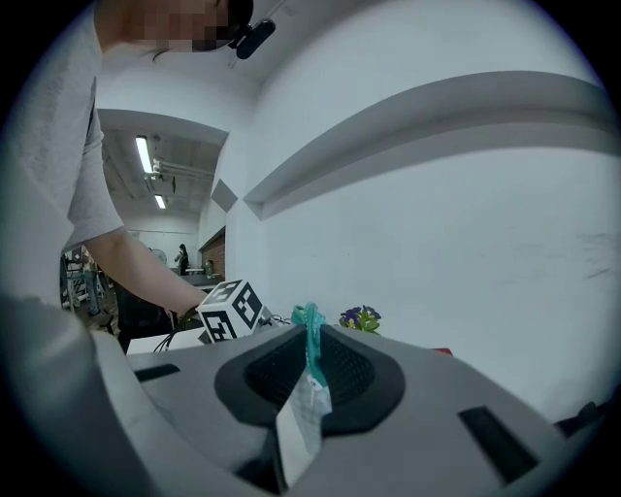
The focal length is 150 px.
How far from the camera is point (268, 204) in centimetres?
103.5

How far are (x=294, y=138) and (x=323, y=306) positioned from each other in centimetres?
78.1

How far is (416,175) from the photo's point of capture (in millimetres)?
380

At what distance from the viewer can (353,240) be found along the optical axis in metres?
0.550

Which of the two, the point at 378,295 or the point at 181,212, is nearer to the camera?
the point at 378,295

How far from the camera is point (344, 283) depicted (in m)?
0.573

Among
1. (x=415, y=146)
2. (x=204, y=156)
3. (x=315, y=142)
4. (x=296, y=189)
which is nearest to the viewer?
(x=415, y=146)

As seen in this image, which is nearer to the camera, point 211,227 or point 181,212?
point 211,227

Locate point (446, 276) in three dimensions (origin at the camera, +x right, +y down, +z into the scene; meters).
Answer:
(0.376, 0.066, 0.327)

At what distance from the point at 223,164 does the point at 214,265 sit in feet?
8.185

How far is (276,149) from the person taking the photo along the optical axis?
681 mm

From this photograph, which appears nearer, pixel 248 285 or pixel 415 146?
pixel 248 285

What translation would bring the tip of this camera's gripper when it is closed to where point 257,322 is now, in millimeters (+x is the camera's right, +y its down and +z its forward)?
(-82, 60, 109)

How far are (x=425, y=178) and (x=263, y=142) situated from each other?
96.2 centimetres

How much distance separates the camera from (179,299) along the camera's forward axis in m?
0.178

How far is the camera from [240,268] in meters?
0.983

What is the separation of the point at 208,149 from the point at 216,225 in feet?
5.726

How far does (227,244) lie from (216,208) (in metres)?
1.371

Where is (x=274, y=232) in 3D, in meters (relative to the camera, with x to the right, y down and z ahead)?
(-0.260, -0.136, 0.966)

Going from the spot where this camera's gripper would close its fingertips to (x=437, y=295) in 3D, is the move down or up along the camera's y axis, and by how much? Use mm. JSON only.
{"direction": "down", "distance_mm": 71}

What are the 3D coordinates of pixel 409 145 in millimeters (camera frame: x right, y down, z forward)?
(332, -368, 382)

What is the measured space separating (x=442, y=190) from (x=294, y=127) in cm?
67.2

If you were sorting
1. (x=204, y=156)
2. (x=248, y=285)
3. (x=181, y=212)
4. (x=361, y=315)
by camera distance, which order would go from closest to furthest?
(x=248, y=285) < (x=361, y=315) < (x=204, y=156) < (x=181, y=212)

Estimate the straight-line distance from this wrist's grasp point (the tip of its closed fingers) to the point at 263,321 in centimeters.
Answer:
15.0

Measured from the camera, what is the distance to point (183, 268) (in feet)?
14.502

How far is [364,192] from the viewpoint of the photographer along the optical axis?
516 mm

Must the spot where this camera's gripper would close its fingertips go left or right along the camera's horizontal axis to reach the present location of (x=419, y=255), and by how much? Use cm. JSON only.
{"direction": "right", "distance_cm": 32.7}
